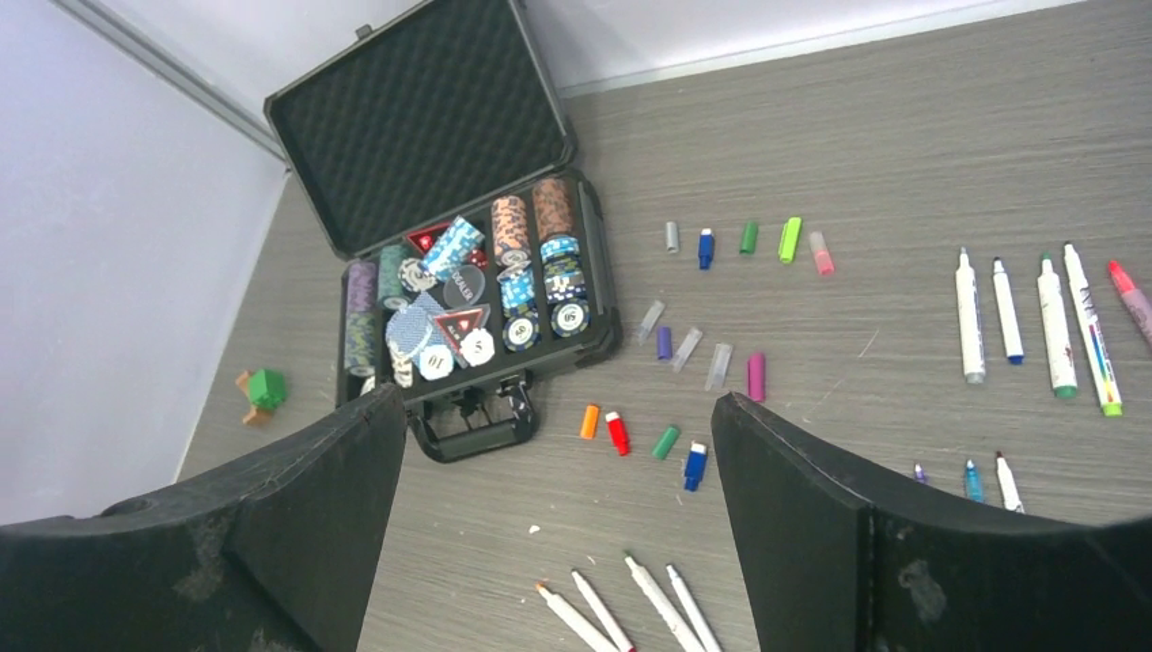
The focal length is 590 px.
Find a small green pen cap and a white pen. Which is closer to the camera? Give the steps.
Small green pen cap: pixel (789, 237), depth ≈ 53.1 cm
White pen: pixel (685, 603), depth ≈ 46.6 cm
Depths: 46.6 < 53.1
Closer: white pen
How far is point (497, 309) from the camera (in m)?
0.60
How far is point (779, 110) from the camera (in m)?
0.59
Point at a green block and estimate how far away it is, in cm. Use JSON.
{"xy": [265, 383], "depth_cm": 75.8}
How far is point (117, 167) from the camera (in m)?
0.81
